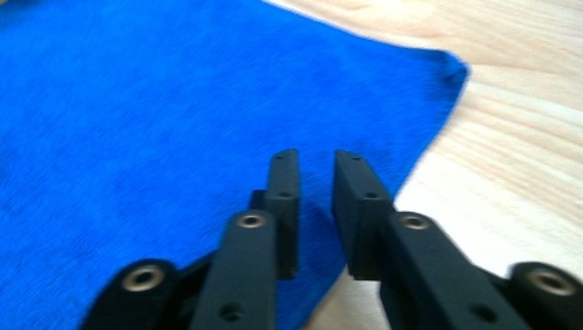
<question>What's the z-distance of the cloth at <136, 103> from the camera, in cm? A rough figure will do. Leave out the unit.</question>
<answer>16</answer>
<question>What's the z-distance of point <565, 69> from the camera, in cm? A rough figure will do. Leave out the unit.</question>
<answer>16</answer>
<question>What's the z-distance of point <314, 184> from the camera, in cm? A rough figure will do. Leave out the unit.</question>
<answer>11</answer>
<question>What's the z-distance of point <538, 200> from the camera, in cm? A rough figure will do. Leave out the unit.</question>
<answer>12</answer>
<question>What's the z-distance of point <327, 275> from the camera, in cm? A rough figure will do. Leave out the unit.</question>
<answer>9</answer>
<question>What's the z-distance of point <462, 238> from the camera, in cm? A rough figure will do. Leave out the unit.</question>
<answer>11</answer>
